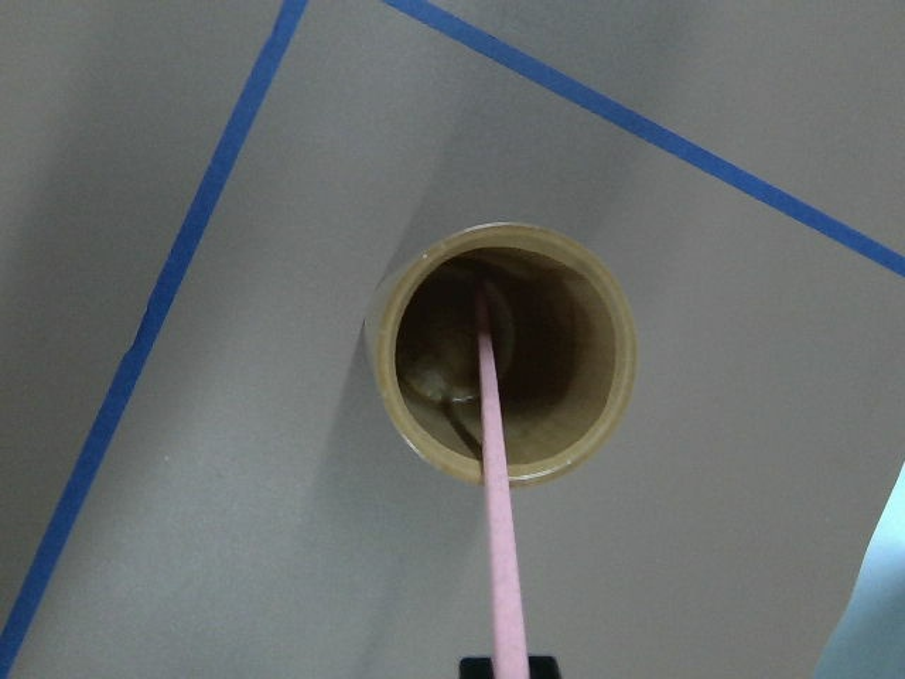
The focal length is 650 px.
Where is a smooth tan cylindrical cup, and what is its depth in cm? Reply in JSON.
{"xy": [588, 321], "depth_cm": 22.7}
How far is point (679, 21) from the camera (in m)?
0.334
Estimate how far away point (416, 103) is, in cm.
31.6
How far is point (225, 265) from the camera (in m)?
0.308
